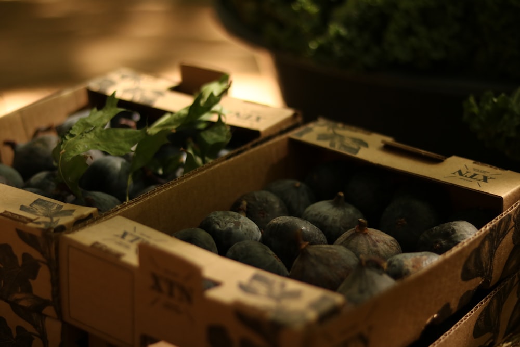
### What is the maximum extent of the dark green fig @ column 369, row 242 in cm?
5.2 centimeters

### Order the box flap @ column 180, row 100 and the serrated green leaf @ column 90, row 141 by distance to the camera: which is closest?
the serrated green leaf

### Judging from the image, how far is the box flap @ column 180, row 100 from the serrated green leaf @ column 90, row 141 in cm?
17.5 centimeters

